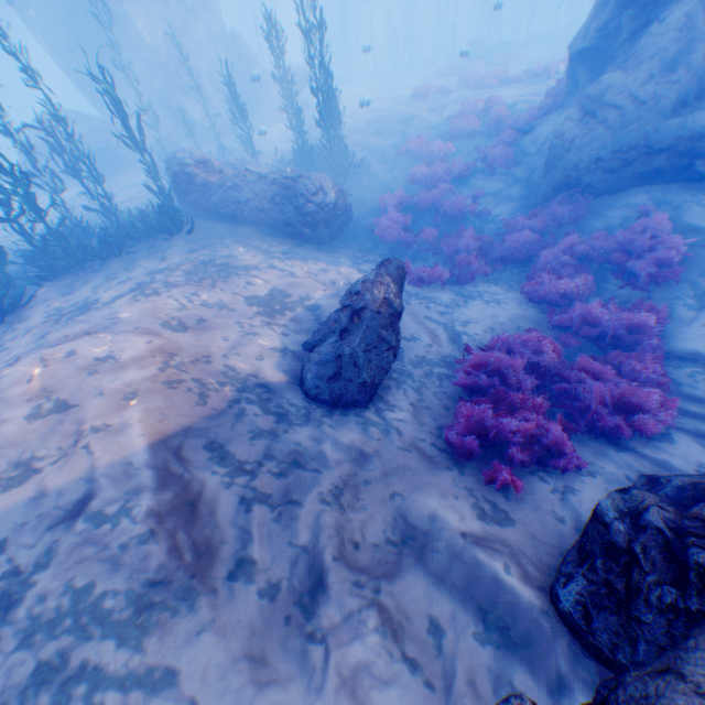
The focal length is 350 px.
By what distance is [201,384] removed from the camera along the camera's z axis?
4836 millimetres

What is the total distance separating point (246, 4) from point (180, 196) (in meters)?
81.0

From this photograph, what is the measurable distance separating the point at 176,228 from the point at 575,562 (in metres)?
11.7

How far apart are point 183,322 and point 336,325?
271 centimetres

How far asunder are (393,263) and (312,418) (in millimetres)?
3052

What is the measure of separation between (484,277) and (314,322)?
5.80 metres

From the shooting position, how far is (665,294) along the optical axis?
306 inches

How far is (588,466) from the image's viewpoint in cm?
471

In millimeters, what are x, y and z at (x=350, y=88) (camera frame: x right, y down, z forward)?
(-177, -28300, 37812)

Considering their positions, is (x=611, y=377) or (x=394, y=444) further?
(x=611, y=377)

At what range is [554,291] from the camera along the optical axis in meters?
8.29

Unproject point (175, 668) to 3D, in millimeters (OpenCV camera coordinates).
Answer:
(-1155, 2062, 2303)

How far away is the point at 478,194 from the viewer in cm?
1291

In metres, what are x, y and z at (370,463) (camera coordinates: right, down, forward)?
(0.22, 1.36, 4.34)

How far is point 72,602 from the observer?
255 centimetres

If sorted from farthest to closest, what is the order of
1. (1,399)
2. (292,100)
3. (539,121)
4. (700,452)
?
(292,100)
(539,121)
(700,452)
(1,399)

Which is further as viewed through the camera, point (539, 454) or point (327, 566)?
point (539, 454)

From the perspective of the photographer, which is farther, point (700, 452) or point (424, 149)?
point (424, 149)

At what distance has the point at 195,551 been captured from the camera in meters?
2.98

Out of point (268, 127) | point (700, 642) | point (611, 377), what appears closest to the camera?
point (700, 642)

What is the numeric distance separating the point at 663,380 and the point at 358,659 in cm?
669

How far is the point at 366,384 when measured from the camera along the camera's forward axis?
5.43 m

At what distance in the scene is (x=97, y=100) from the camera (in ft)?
84.0
